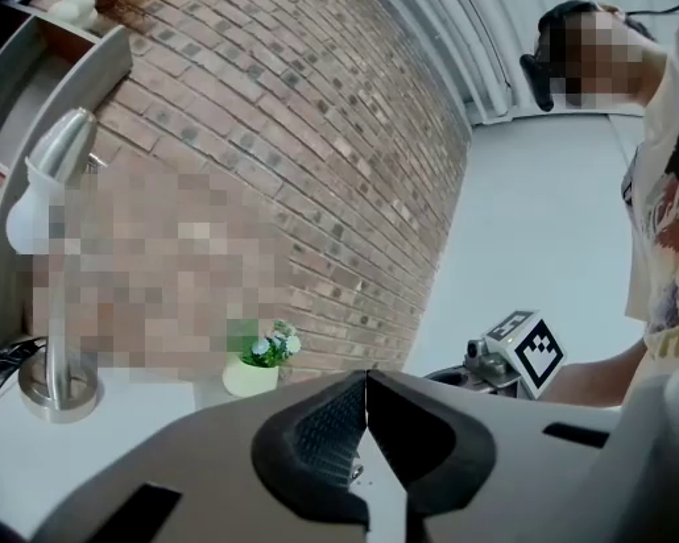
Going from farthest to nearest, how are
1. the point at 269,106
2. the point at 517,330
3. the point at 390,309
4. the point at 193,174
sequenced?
the point at 390,309 → the point at 269,106 → the point at 193,174 → the point at 517,330

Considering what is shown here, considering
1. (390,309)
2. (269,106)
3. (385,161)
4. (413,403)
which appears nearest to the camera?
(413,403)

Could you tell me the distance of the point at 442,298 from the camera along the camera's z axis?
98.1cm

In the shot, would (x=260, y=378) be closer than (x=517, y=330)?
No

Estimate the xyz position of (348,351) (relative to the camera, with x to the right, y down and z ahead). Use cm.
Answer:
(3.0, 30.0, 71.4)

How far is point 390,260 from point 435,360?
0.581m

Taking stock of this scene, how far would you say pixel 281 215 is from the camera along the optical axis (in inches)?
19.72

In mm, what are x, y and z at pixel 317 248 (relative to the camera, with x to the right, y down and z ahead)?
(-65, -67, 578)

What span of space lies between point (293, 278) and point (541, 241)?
1161mm

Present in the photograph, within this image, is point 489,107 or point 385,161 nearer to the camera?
point 385,161

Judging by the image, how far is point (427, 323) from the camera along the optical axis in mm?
986

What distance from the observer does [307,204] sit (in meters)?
0.539

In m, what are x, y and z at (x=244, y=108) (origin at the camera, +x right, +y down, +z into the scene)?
(-0.240, -0.392, 0.391)

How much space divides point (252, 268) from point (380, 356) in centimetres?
66.4

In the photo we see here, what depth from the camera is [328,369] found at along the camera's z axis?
2.186 ft

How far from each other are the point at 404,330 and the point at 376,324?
22.7 centimetres

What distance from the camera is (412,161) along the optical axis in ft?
2.568

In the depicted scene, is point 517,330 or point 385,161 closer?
point 517,330

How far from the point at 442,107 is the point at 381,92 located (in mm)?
599

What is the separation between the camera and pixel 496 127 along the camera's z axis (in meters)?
1.091

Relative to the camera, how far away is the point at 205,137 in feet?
1.179

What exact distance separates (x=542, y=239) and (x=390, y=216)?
0.823 metres

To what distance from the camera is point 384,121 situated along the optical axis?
2.143ft
